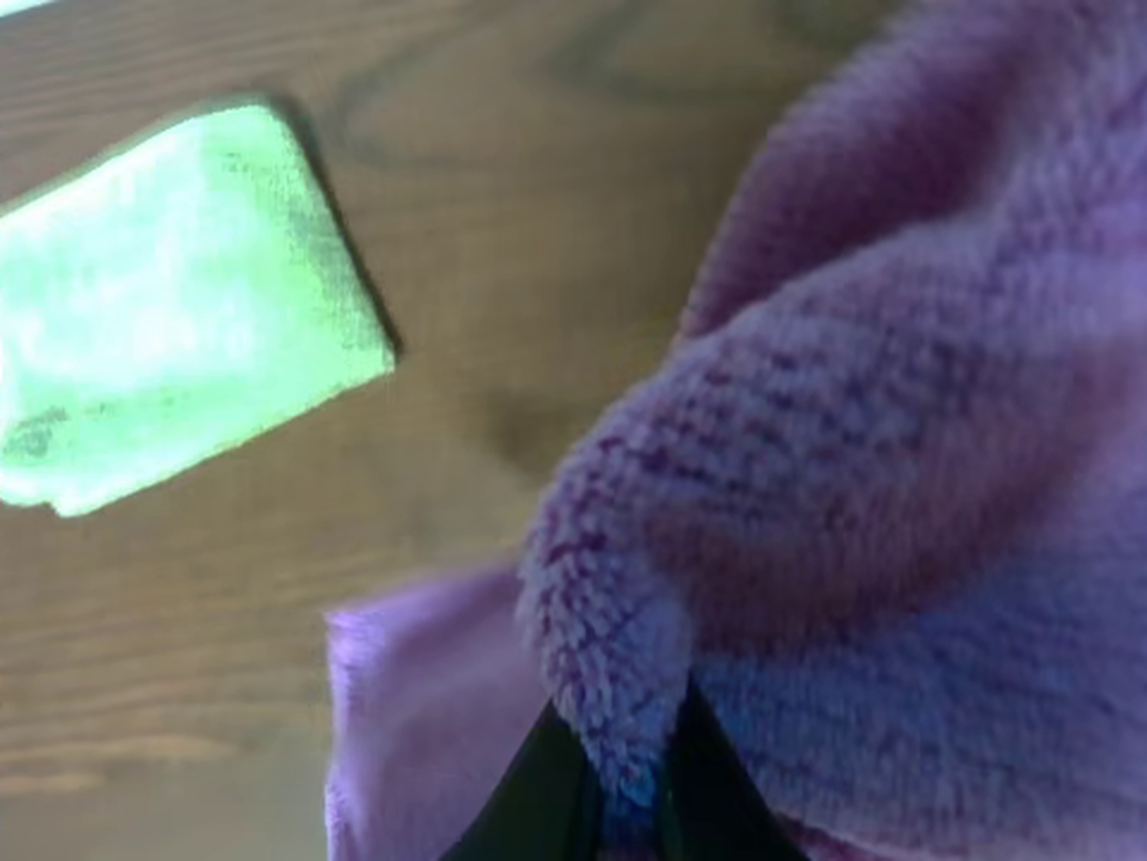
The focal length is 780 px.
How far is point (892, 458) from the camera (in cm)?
13.7
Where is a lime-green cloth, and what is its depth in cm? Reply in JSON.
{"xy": [170, 314], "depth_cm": 30.6}
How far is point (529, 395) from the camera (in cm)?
32.6
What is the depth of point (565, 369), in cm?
32.6
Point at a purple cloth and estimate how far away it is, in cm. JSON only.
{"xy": [966, 510], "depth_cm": 14.8}
